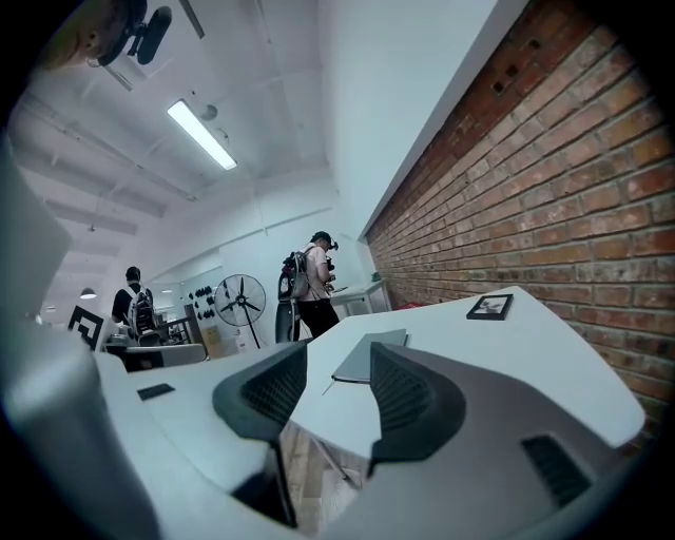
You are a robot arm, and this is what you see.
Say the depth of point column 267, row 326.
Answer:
Approx. 2.5 m
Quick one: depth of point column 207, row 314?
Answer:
Approx. 4.1 m
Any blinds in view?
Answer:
No
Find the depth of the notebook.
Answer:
Approx. 0.4 m
